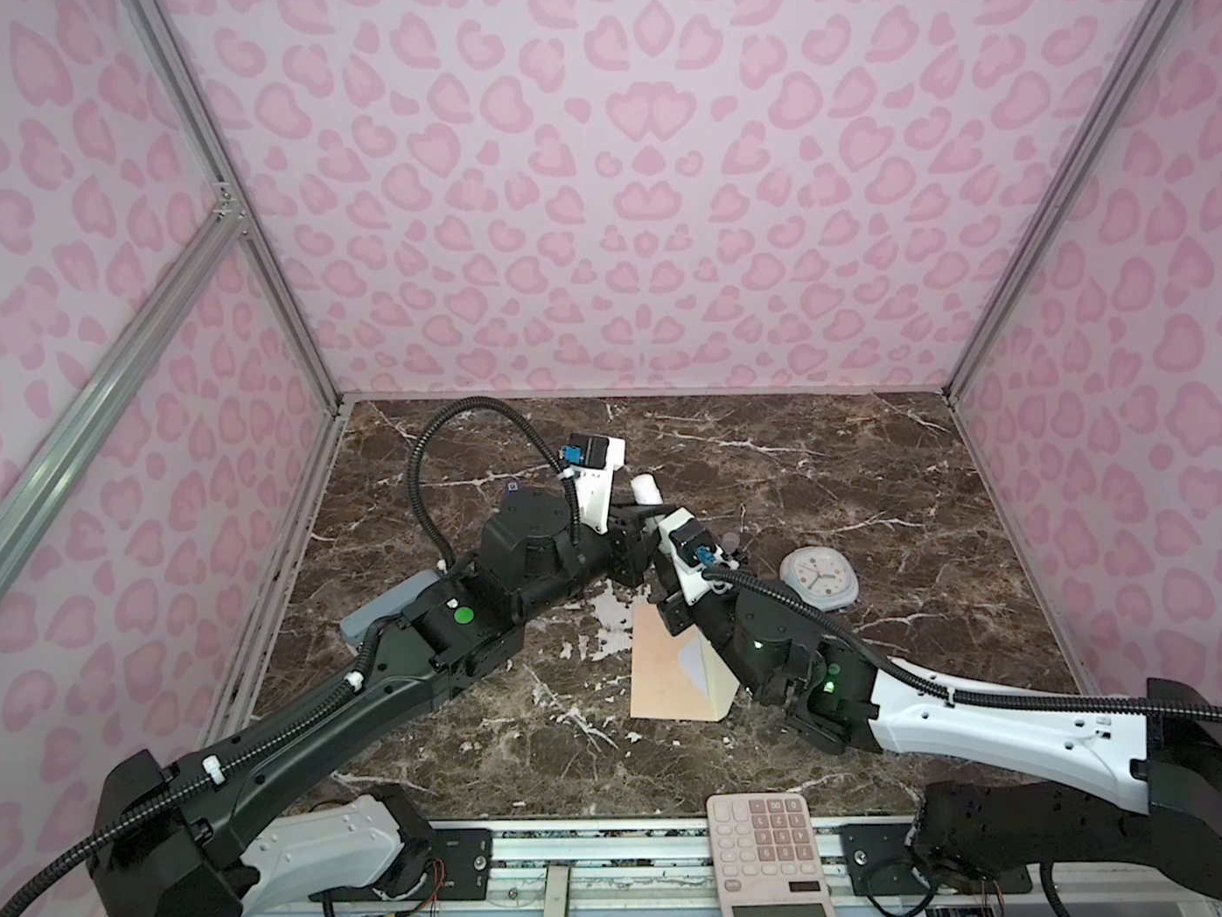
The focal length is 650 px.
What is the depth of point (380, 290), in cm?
109.5
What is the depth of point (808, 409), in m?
1.207
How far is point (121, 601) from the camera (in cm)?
76.3
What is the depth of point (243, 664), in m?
0.958
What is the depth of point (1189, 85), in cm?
76.8
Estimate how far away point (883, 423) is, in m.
1.184
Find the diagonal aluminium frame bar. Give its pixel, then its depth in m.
(188, 270), 0.835 m
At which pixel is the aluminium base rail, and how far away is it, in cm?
(485, 881), 73.4 cm
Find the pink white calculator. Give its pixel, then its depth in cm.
(770, 878), 72.2 cm
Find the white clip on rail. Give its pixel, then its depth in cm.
(557, 877), 71.5 cm
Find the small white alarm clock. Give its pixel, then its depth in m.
(824, 579), 0.952 m
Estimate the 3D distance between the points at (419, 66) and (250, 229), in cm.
35.5
